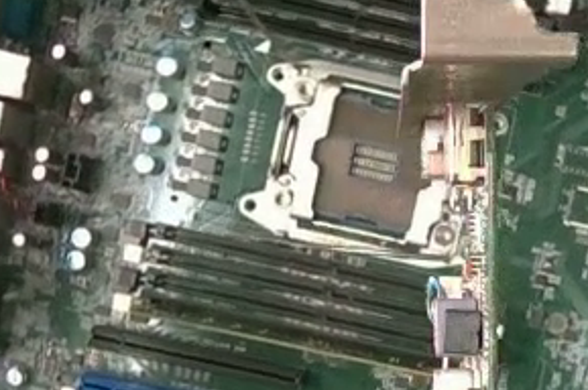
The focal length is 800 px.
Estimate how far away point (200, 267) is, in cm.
33.5
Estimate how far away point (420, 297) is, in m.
0.34
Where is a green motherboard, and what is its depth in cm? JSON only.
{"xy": [208, 376], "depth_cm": 33.9}
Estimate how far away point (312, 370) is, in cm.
34.1
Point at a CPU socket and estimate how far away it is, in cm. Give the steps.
Pixel: (348, 187)
Edges: (343, 247), (377, 76)
Apparent span = √((377 - 343)² + (247 - 76)²) = 174 px
True span ≈ 7.3 cm
Depth = focal length × true span / apparent span = 800 × 7.3 / 174 = 33.6 cm
